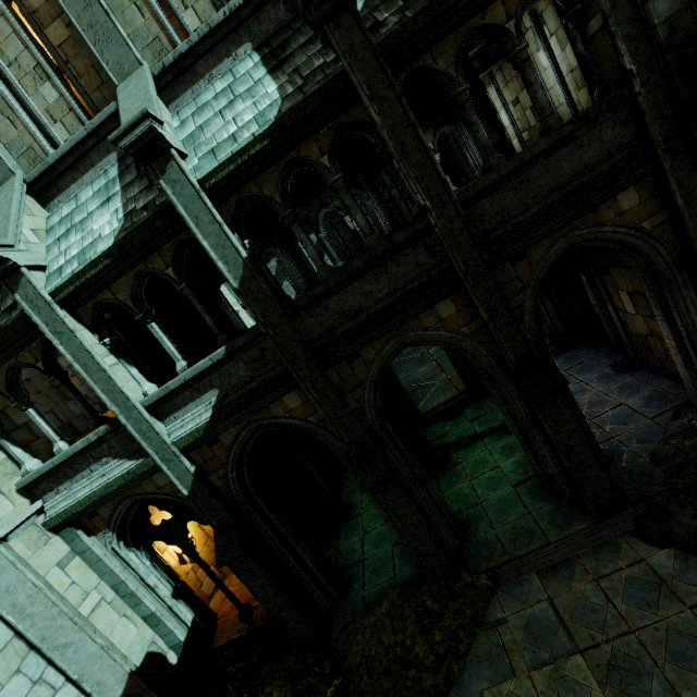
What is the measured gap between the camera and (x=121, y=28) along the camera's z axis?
19.9ft

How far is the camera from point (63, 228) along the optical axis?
638 cm

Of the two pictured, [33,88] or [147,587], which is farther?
[147,587]

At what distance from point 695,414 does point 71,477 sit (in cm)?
1251

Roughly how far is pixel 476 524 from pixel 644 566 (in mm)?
2861

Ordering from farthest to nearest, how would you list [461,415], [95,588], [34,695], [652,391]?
1. [461,415]
2. [652,391]
3. [95,588]
4. [34,695]

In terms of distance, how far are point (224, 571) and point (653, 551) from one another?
10.4 m

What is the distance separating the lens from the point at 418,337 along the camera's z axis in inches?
244

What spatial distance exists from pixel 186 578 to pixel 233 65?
1167 centimetres

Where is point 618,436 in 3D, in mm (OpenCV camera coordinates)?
(5834, 1898, 7543)

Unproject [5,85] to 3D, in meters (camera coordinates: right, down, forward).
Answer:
(-6.36, -4.88, 6.47)

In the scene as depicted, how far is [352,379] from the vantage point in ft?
20.7

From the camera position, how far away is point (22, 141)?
21.8ft

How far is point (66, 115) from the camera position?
257 inches

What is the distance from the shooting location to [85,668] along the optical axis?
6.31 metres

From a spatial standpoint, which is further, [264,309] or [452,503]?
[452,503]

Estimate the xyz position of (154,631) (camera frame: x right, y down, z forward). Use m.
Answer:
(-4.36, 6.34, 7.82)

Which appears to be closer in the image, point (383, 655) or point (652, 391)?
point (383, 655)

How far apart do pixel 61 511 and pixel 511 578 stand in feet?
28.8

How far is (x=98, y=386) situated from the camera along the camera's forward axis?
20.4ft

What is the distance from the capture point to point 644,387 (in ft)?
27.2

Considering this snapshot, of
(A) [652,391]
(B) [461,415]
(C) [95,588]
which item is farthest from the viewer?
(B) [461,415]

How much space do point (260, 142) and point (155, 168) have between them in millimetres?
1647
